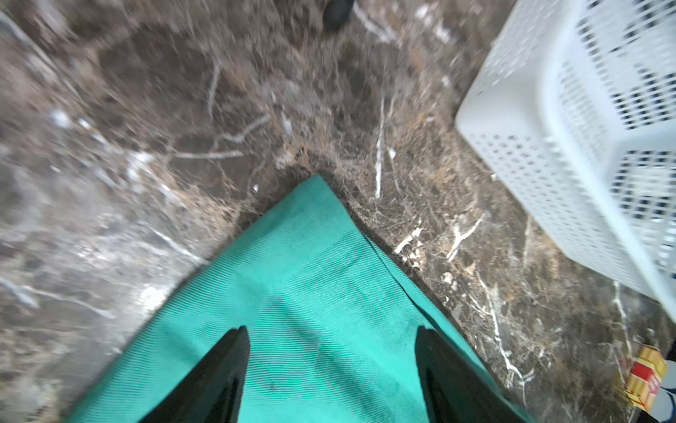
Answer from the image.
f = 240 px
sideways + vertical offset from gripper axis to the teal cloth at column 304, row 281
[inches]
0.9 inches to the left; 1.8 inches down
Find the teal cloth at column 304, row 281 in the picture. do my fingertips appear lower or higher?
lower
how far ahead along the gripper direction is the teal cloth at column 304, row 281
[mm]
79 millimetres
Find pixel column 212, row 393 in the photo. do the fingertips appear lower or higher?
higher
